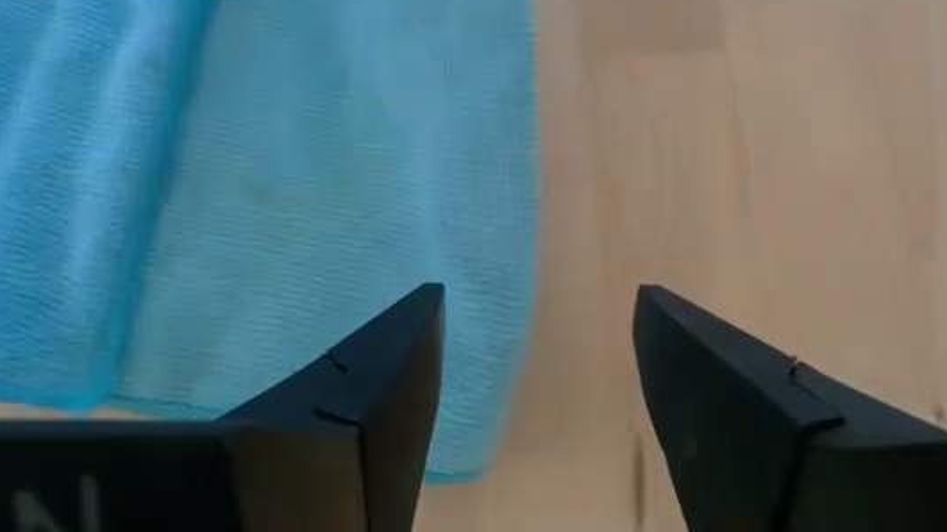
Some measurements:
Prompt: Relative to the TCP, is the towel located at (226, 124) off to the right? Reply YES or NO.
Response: NO

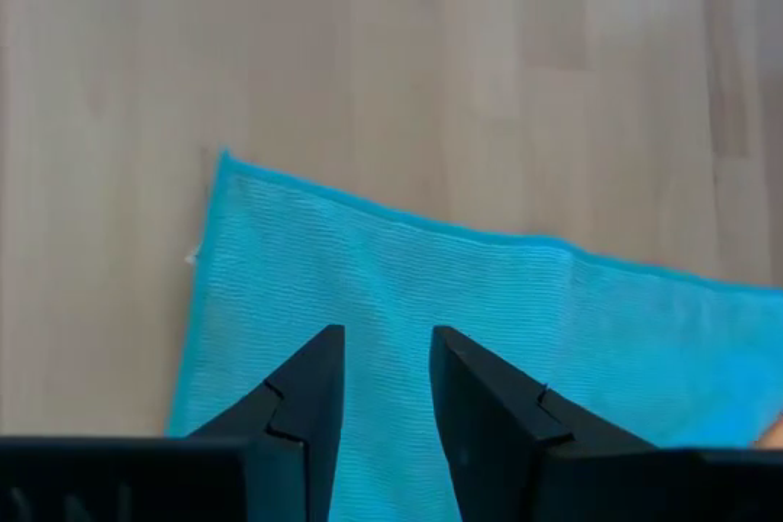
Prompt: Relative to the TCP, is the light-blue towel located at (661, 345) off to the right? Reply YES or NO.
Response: YES

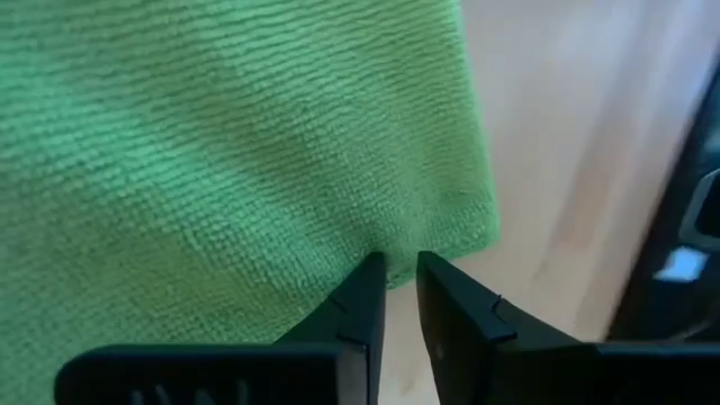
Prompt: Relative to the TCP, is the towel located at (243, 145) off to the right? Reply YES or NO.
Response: NO

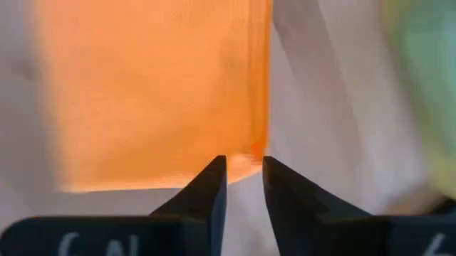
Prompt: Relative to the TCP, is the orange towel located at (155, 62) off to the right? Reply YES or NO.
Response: NO

